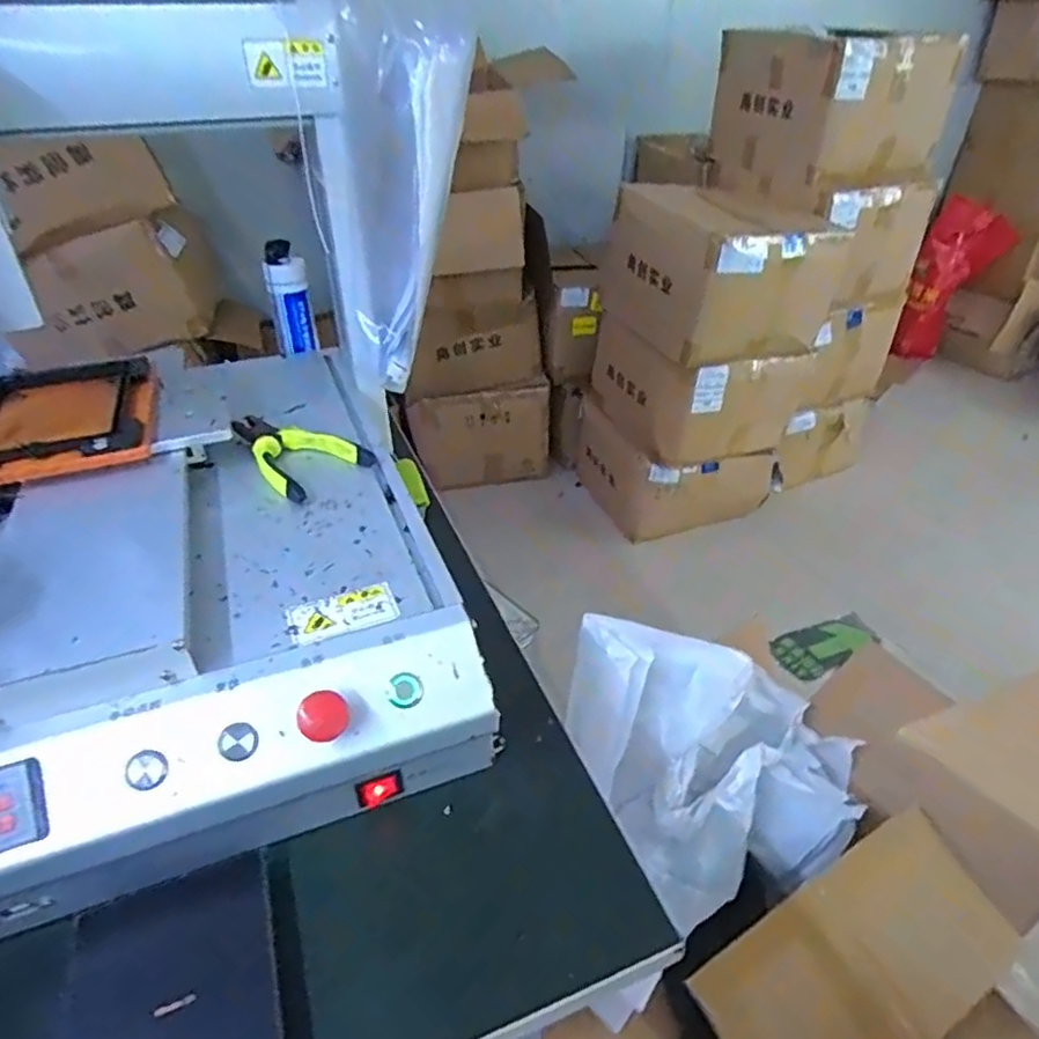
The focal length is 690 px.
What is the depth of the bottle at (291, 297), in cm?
83.9
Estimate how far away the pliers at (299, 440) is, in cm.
63.6
